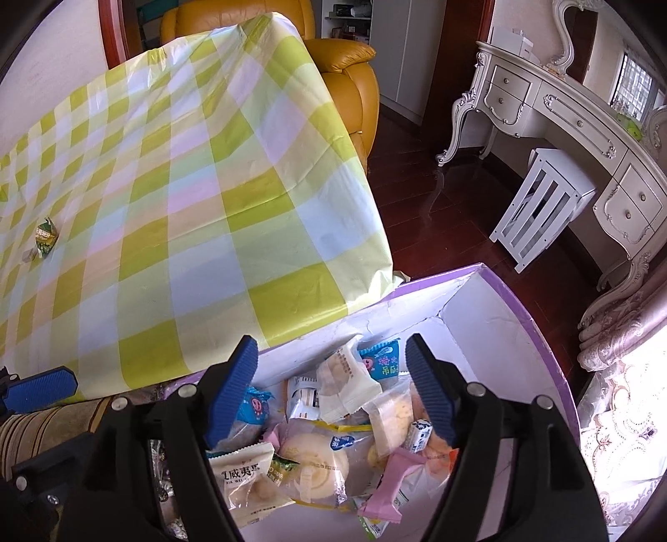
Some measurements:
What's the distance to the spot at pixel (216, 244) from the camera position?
18.5cm
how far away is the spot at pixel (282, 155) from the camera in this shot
21.3cm
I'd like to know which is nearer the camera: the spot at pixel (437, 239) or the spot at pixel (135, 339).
the spot at pixel (135, 339)
